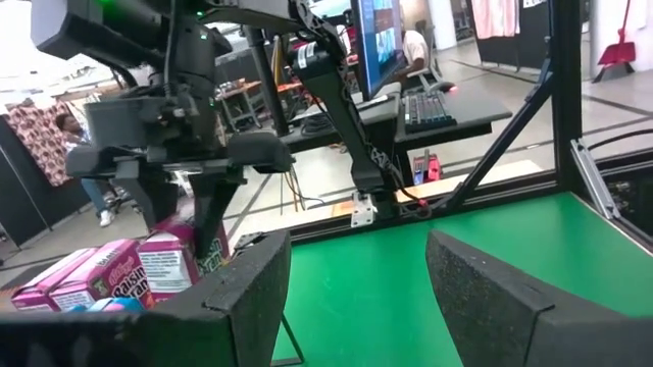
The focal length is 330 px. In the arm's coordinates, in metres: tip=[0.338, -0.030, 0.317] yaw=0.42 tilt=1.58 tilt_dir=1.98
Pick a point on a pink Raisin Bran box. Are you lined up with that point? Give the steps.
Pink Raisin Bran box: pixel (109, 275)
Going straight down, the gripper lands: below the picture
Offset right in the picture ~ -0.234 m
Offset up in the picture ~ 0.157 m
Picture right, in the arm's axes = (cos(yaw), sin(yaw)) = (cos(0.42), sin(0.42)) = (0.913, 0.408)
Picture up, in the arm's axes = (-sin(yaw), cos(yaw)) = (-0.408, 0.913)
Move = offset right * picture right + offset up * picture up = -0.234 * (0.913, 0.408) + 0.157 * (-0.408, 0.913) = (-0.278, 0.048) m
Goal = tip + move = (0.338, -0.030) + (-0.278, 0.048) = (0.060, 0.018) m
Distance to move = sqrt((-0.278)**2 + 0.048**2) = 0.282 m
Lined up (within 0.02 m)? 0.282 >= 0.02, so no
